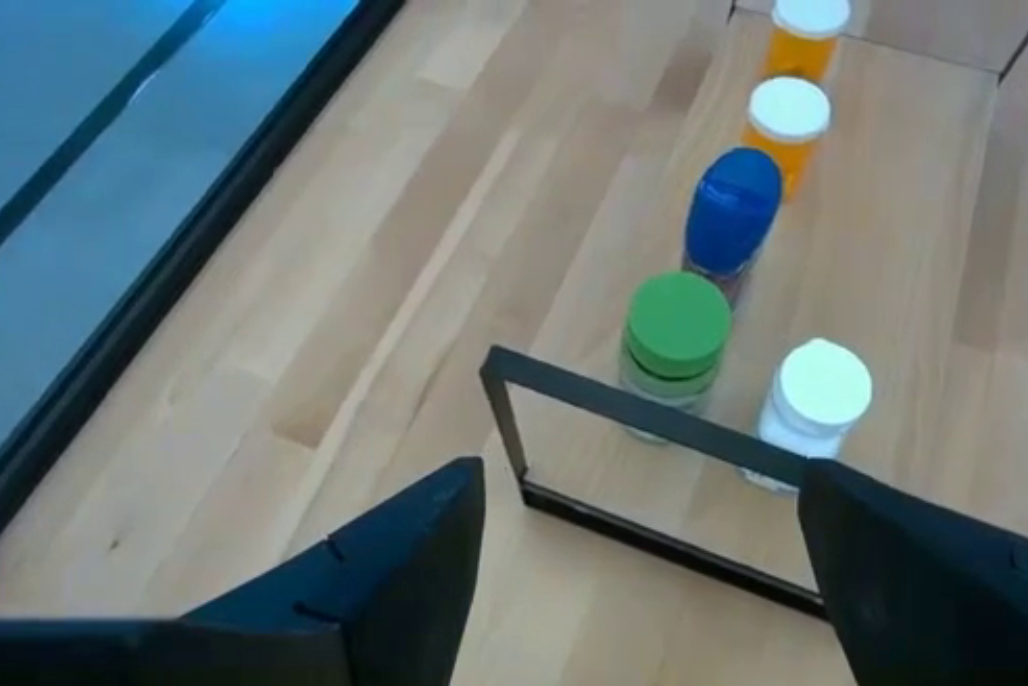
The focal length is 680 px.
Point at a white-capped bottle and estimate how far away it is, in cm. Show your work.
Position in the image: (820, 393)
Edge pixels: (771, 382), (861, 415)
Apparent span = sqrt((861 - 771)**2 + (415 - 382)**2) = 96 px
Real span ~ 3.9 cm
Depth = focal length * real span / apparent span = 680 * 3.9 / 96 = 27.6 cm
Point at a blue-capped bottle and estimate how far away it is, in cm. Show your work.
Position in the image: (737, 194)
Edge pixels: (693, 205), (763, 237)
Apparent span = sqrt((763 - 693)**2 + (237 - 205)**2) = 77 px
Real span ~ 3.7 cm
Depth = focal length * real span / apparent span = 680 * 3.7 / 77 = 32.7 cm
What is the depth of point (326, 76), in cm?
53.4
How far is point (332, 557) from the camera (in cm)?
7.2
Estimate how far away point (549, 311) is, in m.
0.452
